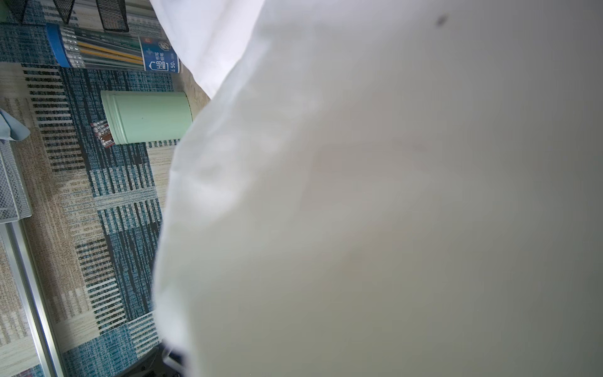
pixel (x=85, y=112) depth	565 millimetres
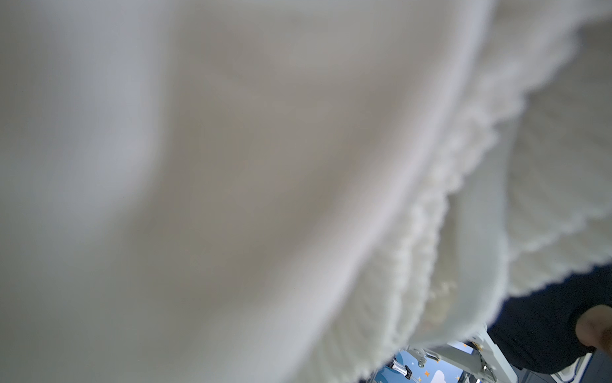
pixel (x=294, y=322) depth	64 millimetres
